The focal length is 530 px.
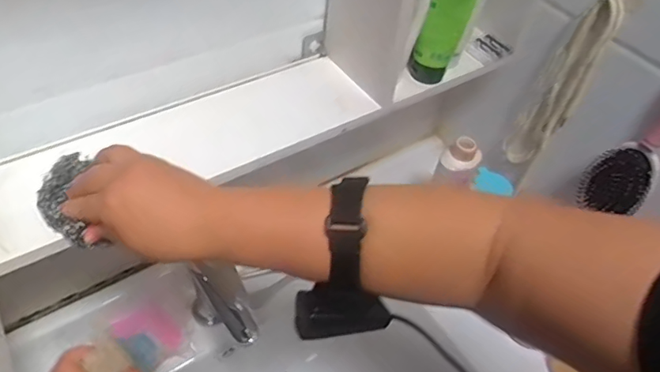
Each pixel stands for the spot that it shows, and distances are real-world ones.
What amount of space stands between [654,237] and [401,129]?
0.534 metres

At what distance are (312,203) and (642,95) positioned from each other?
1.503 ft

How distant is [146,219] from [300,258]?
0.112 meters

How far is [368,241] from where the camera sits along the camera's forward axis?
0.364 metres

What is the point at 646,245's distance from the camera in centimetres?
29.9

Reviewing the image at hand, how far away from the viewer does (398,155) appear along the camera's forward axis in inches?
32.97

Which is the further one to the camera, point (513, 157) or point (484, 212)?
point (513, 157)

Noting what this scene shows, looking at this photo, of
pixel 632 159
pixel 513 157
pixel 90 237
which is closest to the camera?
pixel 90 237

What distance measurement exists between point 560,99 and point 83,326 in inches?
25.90

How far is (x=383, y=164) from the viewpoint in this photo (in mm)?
840

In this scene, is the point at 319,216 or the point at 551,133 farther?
the point at 551,133

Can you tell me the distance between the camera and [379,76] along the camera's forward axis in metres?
0.545

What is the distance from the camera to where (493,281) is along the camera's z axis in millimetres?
338

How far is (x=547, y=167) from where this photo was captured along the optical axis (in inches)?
29.58

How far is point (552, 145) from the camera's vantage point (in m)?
0.720

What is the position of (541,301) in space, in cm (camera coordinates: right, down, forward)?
(12.6, 6.9, 32.4)

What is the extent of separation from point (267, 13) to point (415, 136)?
1.116ft

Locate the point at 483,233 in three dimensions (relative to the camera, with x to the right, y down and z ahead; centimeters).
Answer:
(9.8, 3.0, 34.4)

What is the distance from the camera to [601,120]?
26.01 inches

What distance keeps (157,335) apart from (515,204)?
0.506 metres

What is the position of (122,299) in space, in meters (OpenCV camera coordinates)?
(-0.262, 0.144, 0.666)

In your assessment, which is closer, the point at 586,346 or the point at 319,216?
the point at 586,346

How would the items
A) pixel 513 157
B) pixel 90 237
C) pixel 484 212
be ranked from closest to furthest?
pixel 484 212 → pixel 90 237 → pixel 513 157
